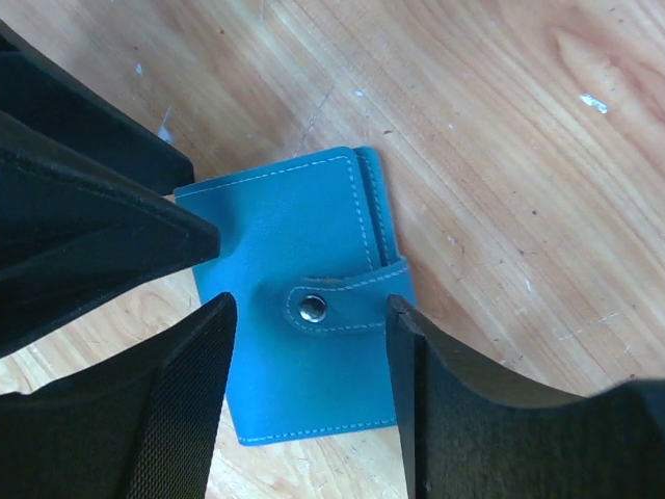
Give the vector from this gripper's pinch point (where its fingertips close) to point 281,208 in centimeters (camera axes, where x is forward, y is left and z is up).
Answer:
(1.0, 1.1, 3.3)

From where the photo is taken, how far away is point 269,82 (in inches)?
6.65

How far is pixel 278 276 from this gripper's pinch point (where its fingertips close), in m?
0.020

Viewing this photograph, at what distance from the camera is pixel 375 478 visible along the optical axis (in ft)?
0.623

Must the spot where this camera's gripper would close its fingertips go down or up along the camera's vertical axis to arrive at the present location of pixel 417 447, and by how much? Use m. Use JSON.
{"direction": "down", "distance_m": 0.025}

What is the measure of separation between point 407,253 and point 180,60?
0.116 metres

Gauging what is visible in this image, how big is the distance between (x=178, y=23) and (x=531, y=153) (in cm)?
14.1

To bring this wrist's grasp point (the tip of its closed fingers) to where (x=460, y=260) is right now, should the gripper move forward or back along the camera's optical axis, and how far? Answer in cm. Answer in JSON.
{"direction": "forward", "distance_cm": 1.9}

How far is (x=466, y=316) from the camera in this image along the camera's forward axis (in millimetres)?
171

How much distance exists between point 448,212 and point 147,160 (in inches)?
4.44

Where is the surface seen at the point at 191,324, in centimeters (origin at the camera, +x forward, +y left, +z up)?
(11.2, 3.5, -1.9)

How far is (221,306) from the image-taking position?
129 millimetres

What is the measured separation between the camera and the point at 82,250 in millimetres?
125

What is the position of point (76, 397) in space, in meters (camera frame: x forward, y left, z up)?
(0.064, 0.037, -0.022)

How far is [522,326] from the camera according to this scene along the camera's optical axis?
168 millimetres

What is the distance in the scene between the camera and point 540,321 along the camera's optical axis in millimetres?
167

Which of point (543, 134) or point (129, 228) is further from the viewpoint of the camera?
point (543, 134)

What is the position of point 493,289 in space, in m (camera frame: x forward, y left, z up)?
(0.168, -0.060, -0.015)

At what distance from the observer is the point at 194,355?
0.337ft

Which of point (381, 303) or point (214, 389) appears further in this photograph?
point (381, 303)

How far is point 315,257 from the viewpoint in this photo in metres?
0.160

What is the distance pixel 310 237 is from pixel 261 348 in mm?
46

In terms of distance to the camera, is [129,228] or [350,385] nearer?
[129,228]

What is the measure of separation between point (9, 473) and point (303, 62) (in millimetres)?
152

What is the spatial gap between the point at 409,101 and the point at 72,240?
0.119 meters
